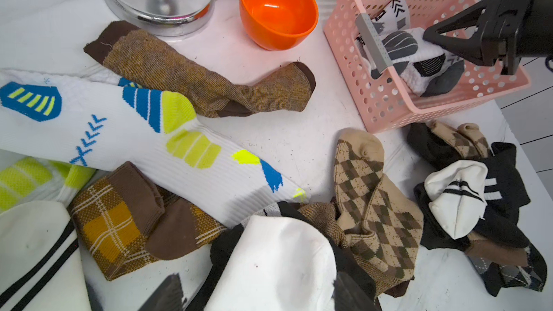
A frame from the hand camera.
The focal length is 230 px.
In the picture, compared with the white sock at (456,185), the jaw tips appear lower.
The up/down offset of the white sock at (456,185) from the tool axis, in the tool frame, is 9 centimeters down.
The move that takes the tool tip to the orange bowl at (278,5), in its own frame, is 4 centimeters right, 11 centimeters up and 34 centimeters forward.
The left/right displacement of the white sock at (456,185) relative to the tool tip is 27 centimeters right.
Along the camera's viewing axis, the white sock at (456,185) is 30 centimeters out.
